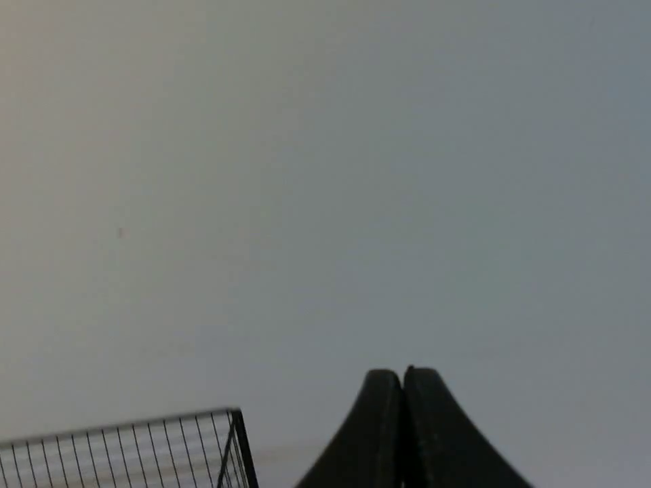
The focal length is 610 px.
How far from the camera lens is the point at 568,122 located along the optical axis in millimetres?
523

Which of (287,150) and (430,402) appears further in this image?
(287,150)

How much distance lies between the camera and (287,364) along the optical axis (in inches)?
22.90

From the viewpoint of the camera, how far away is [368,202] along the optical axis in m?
0.546

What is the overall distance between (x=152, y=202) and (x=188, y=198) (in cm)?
3.2

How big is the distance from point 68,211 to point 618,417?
1.782 feet

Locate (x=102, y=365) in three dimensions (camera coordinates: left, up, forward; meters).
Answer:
(0.207, -0.114, 0.596)

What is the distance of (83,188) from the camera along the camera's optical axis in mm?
565

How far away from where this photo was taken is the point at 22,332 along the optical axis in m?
0.596

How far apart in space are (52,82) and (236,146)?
0.161 metres

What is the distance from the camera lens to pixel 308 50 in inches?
20.78

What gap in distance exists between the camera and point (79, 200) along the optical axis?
0.567 metres

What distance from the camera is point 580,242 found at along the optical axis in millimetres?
538

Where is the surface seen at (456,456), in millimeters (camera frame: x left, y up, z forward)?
(-18, -29, 81)

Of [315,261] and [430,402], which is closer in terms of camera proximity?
[430,402]

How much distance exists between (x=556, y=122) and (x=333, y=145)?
7.68 inches

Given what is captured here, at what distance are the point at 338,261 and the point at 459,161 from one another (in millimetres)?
141

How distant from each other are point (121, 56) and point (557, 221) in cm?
40.2

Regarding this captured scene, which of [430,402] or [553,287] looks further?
[553,287]

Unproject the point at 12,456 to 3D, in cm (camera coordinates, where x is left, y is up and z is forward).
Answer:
(30.0, -20.5, 62.0)

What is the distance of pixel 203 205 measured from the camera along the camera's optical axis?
0.559 metres
